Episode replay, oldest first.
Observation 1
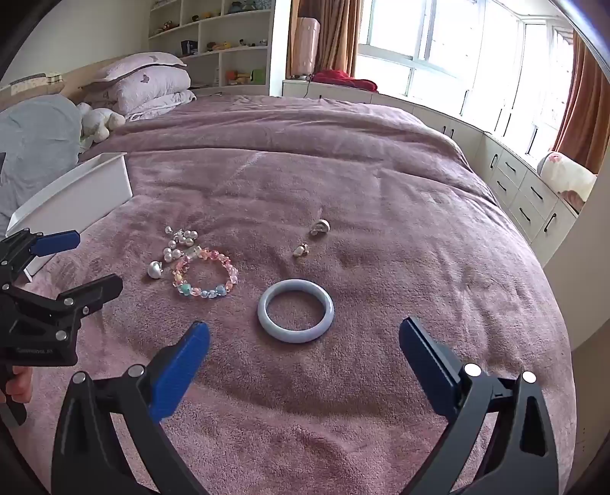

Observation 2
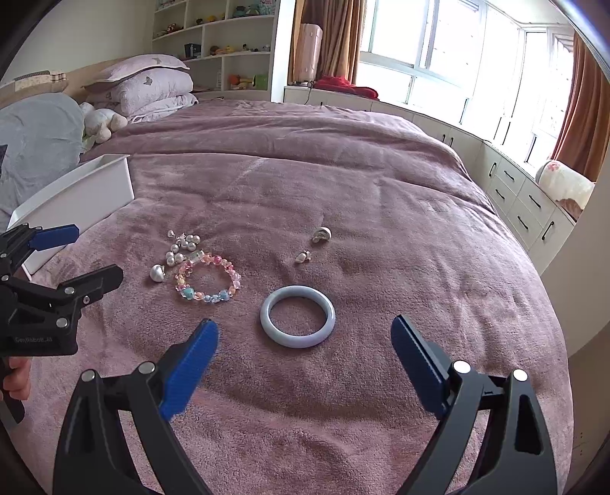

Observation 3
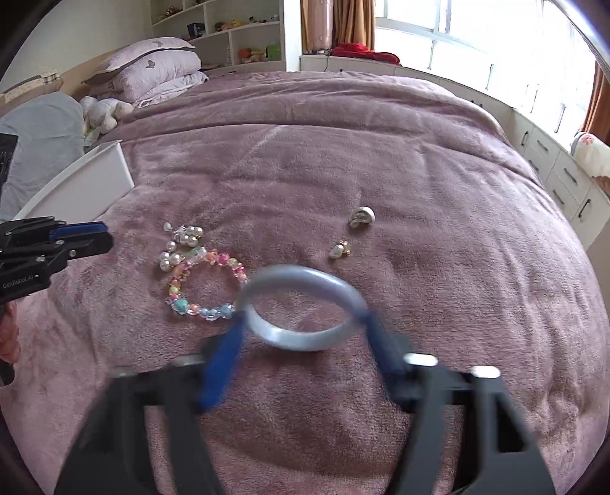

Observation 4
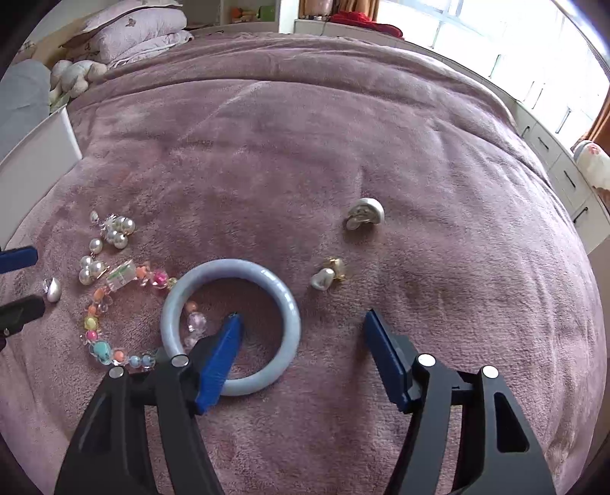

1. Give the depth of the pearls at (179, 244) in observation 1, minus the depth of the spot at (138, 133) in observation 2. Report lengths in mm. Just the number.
-396
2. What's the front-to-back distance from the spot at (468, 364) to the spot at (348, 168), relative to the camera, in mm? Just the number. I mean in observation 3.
171
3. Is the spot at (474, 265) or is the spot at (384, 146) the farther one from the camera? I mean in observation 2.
spot at (384, 146)
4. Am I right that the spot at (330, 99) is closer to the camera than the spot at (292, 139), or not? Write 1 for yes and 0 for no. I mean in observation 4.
0
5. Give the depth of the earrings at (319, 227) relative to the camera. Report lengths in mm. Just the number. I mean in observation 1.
310
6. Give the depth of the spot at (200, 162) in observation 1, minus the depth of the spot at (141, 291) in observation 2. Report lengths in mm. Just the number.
231
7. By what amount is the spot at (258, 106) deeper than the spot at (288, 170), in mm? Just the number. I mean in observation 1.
514
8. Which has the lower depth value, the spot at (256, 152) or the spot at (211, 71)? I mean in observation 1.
spot at (256, 152)
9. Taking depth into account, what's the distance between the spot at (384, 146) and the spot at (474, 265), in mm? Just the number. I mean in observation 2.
457
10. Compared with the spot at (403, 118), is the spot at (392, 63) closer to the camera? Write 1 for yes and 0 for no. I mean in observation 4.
0
